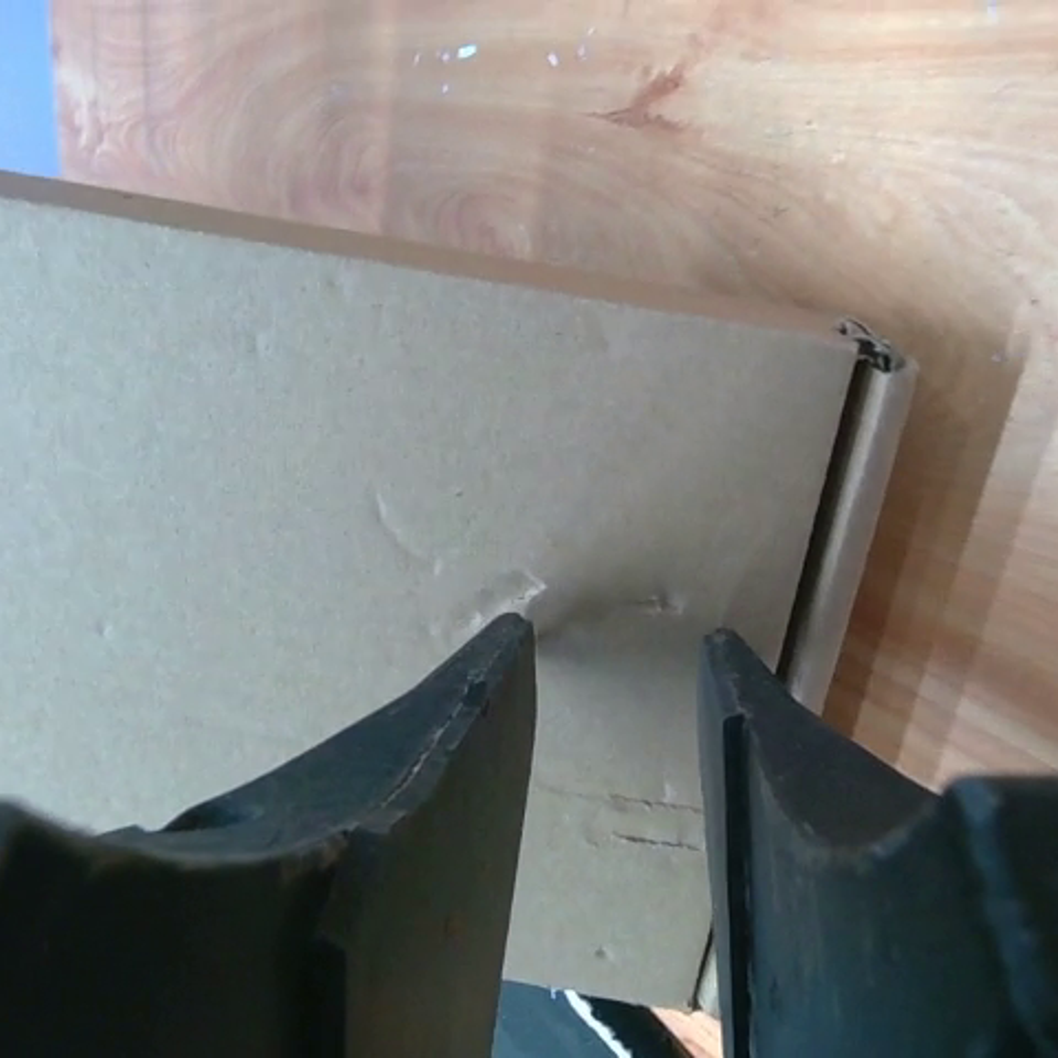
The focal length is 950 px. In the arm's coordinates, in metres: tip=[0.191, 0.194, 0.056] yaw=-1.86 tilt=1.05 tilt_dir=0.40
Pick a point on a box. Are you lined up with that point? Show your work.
Box: pixel (170, 452)
Spot straight below the gripper: (654, 628)
Gap right in the image ~ -0.045 m
Gap up in the image ~ 0.029 m
Image right, in the arm's axes = (cos(yaw), sin(yaw)) = (cos(-1.86), sin(-1.86)) = (-0.285, -0.958)
Image up, in the arm's axes = (-sin(yaw), cos(yaw)) = (0.958, -0.285)
Move = gap right * image right + gap up * image up = -0.045 * (-0.285, -0.958) + 0.029 * (0.958, -0.285) = (0.041, 0.035) m
New position = tip + move = (0.191, 0.194) + (0.041, 0.035) = (0.232, 0.229) m
Length of the move = sqrt(0.041**2 + 0.035**2) = 0.054 m
Lined up (within 0.02 m)? 0.054 >= 0.02, so no
